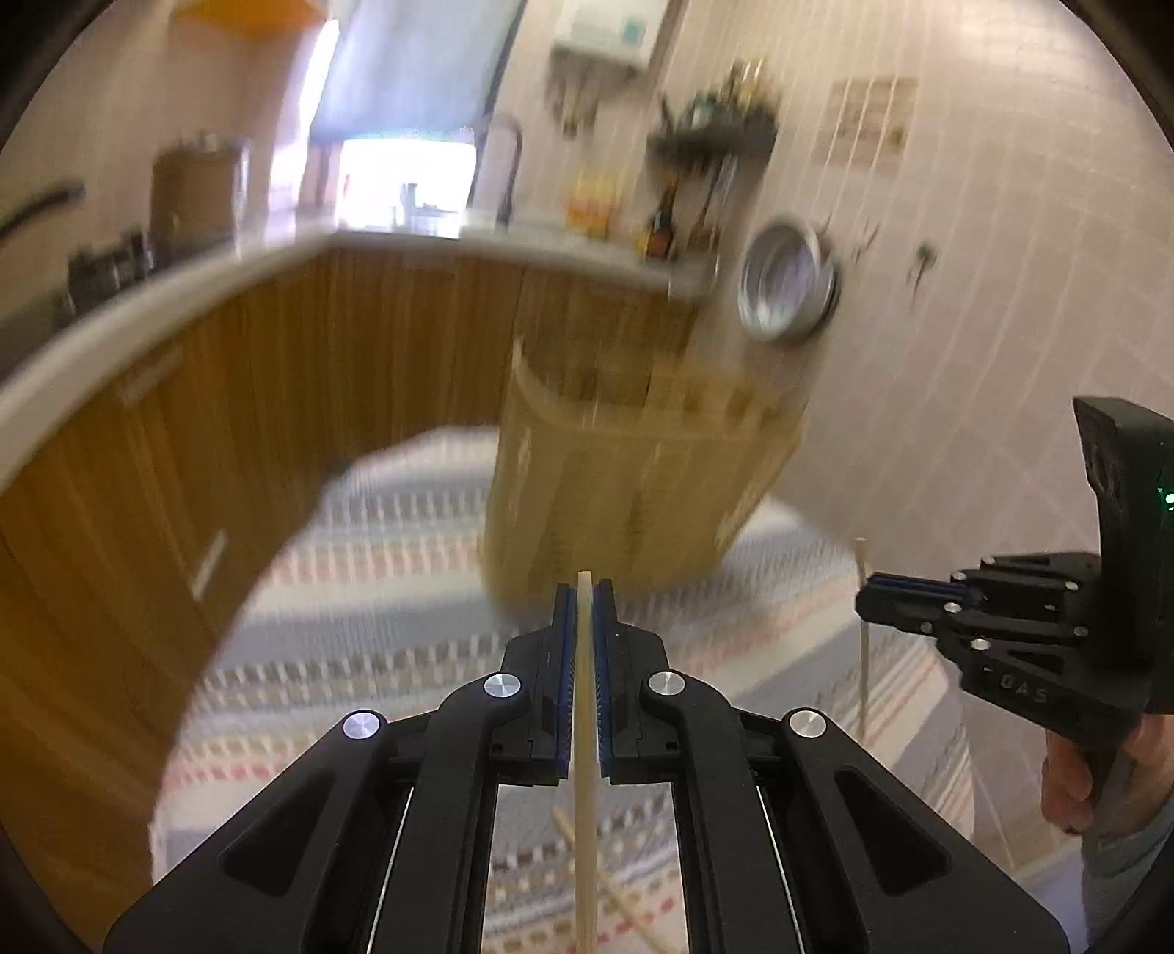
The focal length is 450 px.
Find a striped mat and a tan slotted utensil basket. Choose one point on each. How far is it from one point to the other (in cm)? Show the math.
Striped mat: pixel (353, 624), depth ~ 23.3 cm
Tan slotted utensil basket: pixel (632, 478), depth ~ 23.7 cm
Difference in the image plane ~ 18.3 cm
Depth difference = 23.7 - 23.3 = 0.4 cm
Distance = sqrt(difference in the image plane**2 + depth difference**2) = sqrt(18.3**2 + 0.4**2) = 18.3 cm
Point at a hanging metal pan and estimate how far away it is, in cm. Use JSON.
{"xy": [786, 283], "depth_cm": 85.6}
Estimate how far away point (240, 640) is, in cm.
19.3
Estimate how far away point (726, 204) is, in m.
0.995
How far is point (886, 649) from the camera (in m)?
0.336
